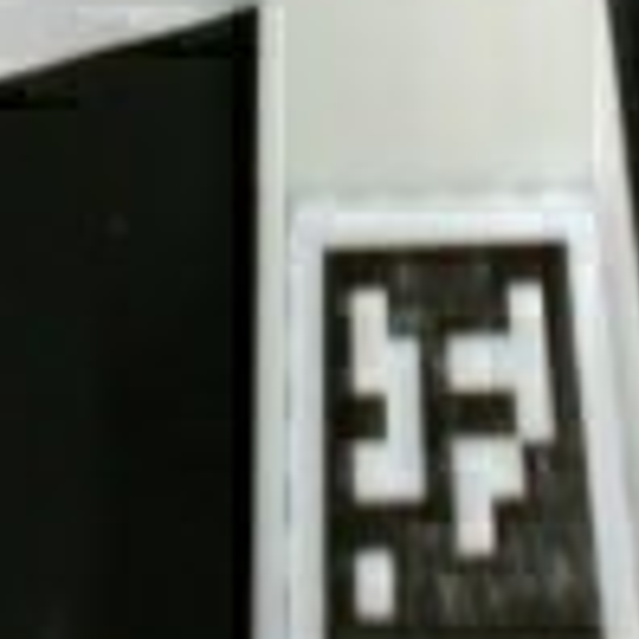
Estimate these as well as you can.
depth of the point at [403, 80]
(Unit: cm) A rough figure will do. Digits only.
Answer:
8
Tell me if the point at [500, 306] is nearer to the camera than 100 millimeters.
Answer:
yes
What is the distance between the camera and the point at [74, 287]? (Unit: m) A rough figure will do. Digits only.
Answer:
0.12
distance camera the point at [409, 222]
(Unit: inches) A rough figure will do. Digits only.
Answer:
3
